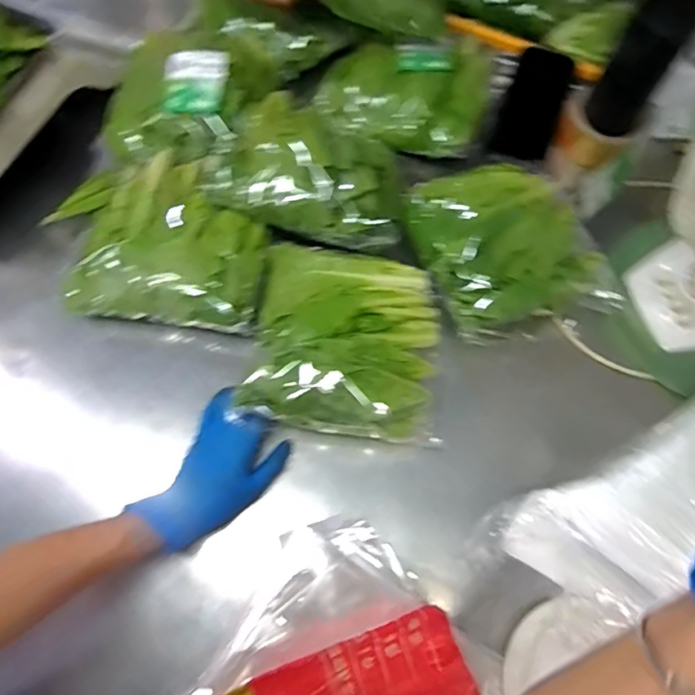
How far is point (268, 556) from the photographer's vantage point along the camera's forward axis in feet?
1.66

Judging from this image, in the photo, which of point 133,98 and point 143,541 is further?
point 133,98

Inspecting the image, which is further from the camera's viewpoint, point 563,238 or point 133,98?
point 133,98

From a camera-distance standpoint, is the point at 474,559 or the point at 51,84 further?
the point at 51,84

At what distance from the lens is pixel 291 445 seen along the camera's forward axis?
552 mm

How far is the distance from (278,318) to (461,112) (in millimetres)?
329

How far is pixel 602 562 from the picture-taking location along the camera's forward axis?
46.1 cm

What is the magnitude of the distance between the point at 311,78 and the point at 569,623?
2.281 feet

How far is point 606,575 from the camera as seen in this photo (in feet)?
1.50

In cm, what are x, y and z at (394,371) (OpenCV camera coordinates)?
(4.5, 2.2, 51.7)

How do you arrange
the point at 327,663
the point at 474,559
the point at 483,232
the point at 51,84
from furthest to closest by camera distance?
the point at 51,84, the point at 483,232, the point at 474,559, the point at 327,663

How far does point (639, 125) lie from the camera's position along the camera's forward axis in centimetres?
65.9

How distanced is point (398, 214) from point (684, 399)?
1.158 feet

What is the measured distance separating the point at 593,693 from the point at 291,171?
19.09 inches

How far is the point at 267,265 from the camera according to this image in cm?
59.1

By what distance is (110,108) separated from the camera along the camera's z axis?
67.3 centimetres

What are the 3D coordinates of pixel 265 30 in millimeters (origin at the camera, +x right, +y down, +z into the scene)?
(-104, -402, 696)

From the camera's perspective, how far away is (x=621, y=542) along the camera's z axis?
46.0cm

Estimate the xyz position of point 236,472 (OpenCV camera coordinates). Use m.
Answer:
(-0.106, 0.119, 0.517)

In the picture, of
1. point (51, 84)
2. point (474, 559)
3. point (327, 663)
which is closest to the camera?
point (327, 663)

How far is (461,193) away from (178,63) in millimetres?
361

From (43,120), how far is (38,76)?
4.8 centimetres

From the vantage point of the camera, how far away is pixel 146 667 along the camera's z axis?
0.48m
